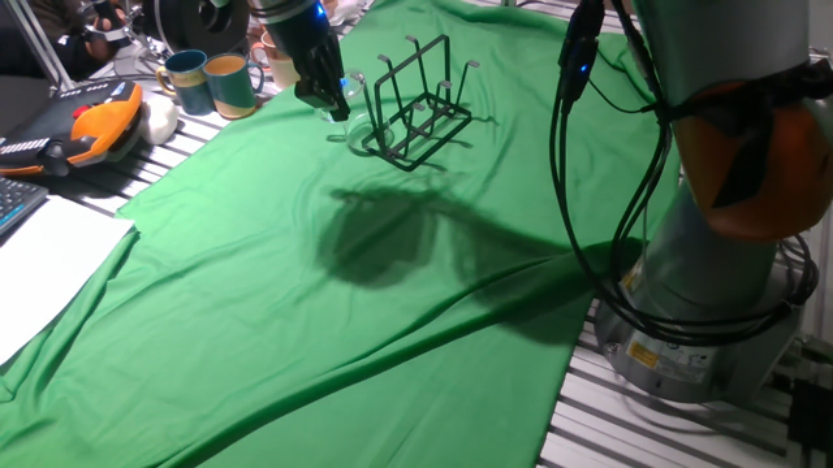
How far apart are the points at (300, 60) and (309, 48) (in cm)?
2.0
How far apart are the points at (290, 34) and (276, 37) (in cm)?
2.1
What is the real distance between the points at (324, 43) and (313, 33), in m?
0.064
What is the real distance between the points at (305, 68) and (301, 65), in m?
0.009
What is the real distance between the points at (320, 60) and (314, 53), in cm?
1.1
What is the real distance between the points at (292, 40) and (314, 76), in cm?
5.4
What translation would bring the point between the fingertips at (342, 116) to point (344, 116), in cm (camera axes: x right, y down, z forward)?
0.4, 0.4, -1.9
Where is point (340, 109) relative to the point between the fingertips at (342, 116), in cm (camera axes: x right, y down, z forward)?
0.0, -0.4, -2.7
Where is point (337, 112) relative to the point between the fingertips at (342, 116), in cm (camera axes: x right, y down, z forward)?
-0.4, 0.0, -2.9
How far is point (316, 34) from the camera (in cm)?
72.5
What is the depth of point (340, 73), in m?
0.826
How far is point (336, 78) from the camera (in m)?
0.811
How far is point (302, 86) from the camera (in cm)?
74.4
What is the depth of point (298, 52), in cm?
73.2
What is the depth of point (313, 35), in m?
0.723
